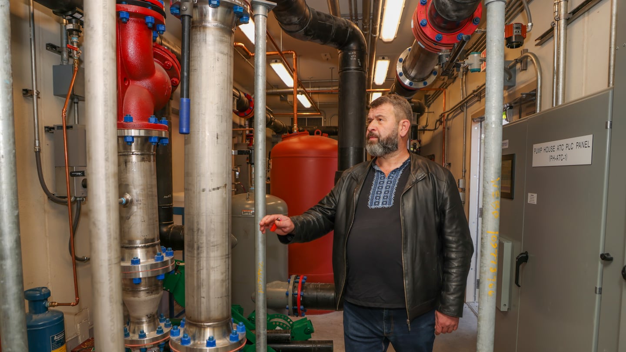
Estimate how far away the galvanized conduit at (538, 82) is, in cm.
227.1
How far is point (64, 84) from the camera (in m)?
2.133
